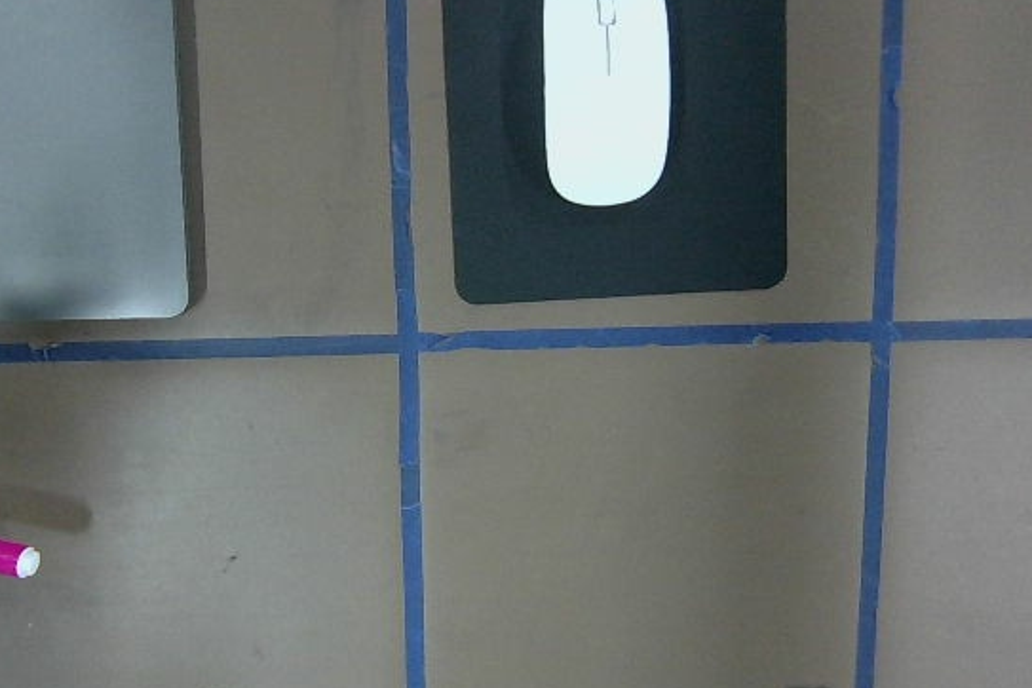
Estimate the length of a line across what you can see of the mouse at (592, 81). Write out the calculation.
True size ≈ 5.7 cm
Opposite edges: (544, 81), (669, 81)
Size in the image = 669 − 544 = 125 px
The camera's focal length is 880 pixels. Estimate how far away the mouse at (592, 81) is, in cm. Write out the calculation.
Distance = focal length × true size ÷ size in the image = 880 × 5.7 ÷ 125 = 40.1 cm
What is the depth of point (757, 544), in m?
0.46
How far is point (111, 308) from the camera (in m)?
0.43
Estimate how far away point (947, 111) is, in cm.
42.7
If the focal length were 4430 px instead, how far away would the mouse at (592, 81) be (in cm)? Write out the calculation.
Distance = focal length × true size ÷ size in the image = 4430 × 5.7 ÷ 125 = 202.0 cm
